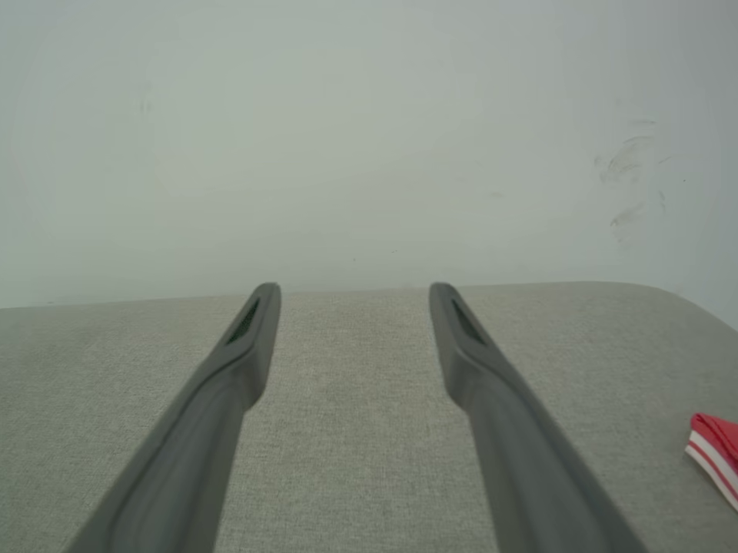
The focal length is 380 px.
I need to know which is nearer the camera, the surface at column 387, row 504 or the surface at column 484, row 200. the surface at column 387, row 504
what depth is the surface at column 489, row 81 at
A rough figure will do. ~54 centimetres
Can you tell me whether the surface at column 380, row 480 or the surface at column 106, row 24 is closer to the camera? the surface at column 380, row 480
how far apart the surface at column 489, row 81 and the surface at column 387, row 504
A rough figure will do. ~55 centimetres
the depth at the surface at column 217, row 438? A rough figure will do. ~7 centimetres
